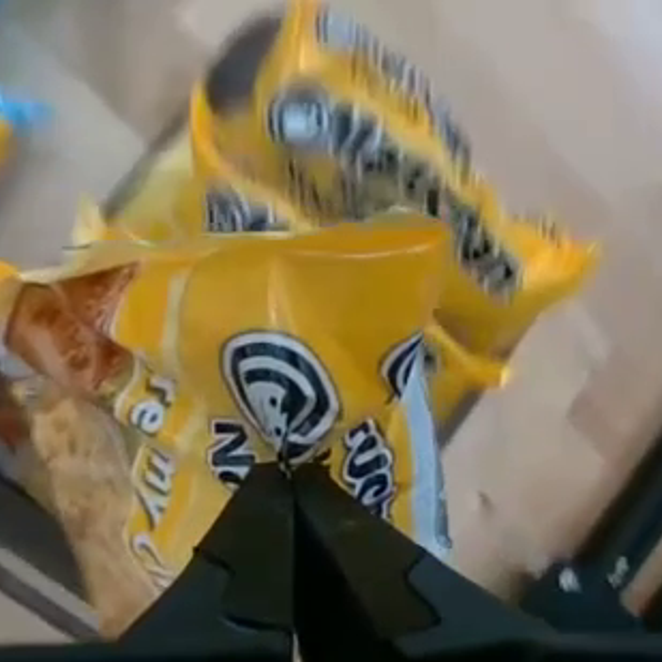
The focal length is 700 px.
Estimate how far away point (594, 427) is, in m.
0.355
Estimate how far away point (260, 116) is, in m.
0.217
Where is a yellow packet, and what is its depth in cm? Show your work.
Position in the image: (324, 118)
Edge pixels: (228, 48), (562, 296)
Apparent span = sqrt((562 - 228)**2 + (296 - 48)**2) = 416 px
True span ~ 13.1 cm
Depth = focal length * true span / apparent span = 700 * 13.1 / 416 = 22.0 cm
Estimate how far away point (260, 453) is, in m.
0.107
